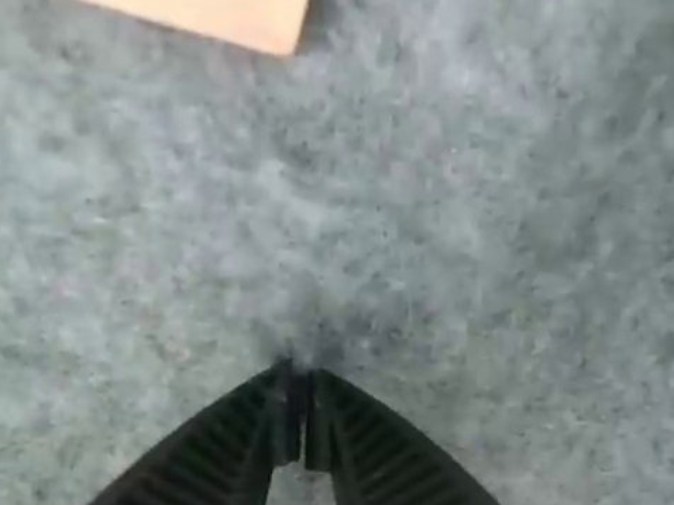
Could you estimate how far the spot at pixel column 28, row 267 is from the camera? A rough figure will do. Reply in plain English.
The camera is 11 centimeters from the spot at pixel column 28, row 267.

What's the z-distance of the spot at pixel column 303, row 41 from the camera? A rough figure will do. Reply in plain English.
Close to 10 centimeters.

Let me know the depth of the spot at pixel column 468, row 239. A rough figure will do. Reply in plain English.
The camera is 11 centimeters from the spot at pixel column 468, row 239.

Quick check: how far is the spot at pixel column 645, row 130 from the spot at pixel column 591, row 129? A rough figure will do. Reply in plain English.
~1 centimeter

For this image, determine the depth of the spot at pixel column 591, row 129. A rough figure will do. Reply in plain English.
Looks like 11 centimeters.

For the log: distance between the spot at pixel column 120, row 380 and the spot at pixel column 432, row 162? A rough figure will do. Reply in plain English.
I get 7 centimeters.

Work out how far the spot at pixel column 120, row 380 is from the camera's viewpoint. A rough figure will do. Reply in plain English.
12 centimeters, roughly.

